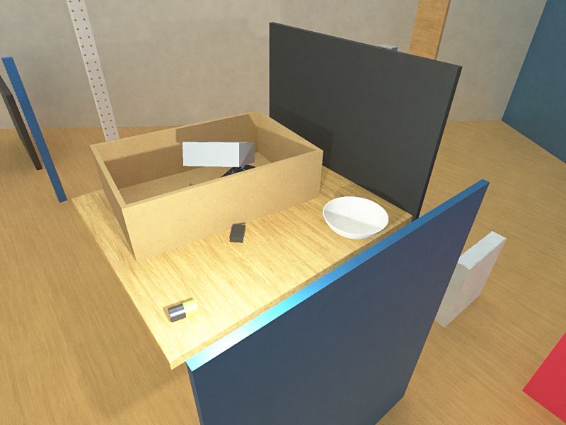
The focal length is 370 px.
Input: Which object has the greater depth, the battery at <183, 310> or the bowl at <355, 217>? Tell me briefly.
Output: My answer is the bowl.
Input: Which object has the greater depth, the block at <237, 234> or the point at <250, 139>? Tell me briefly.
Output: My answer is the point at <250, 139>.
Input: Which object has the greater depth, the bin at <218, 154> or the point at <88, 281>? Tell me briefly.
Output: My answer is the point at <88, 281>.
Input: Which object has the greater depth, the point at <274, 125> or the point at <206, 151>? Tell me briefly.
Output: My answer is the point at <274, 125>.
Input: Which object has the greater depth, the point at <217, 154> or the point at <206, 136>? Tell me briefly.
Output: My answer is the point at <206, 136>.
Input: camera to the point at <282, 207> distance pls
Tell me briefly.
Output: 1166 mm, roughly.
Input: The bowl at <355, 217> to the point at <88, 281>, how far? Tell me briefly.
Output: Looks like 1651 mm.
